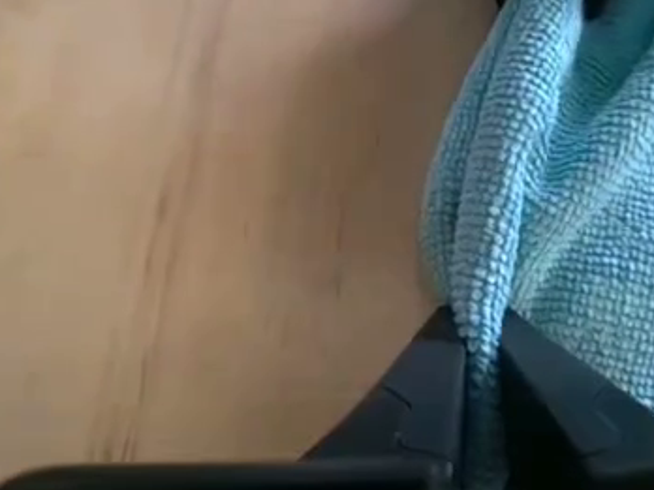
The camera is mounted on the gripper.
- Which one is deeper in the image, point (156, 380) or point (564, 477)?
= point (156, 380)
- Depth of point (269, 119) from the viewer (centimeters)? Leave out the unit.
= 12.5
- Less than 20 cm between the lens and point (113, 243)? (yes/no)
= yes
- How much distance separates the camera from point (527, 367) (centimeters)? Leave out the unit.
= 7.8
- Give me the depth of point (324, 282). Give it in centimeters. Leave out the unit.
= 11.6
- Please give distance of point (564, 477) from point (527, 367). Give it in centimeters. Leave out the unit.
= 1.9
- I need the actual distance from point (269, 119) to point (113, 243), not the on-screen one. Give it in centimeters. Leave out the unit.
= 3.7
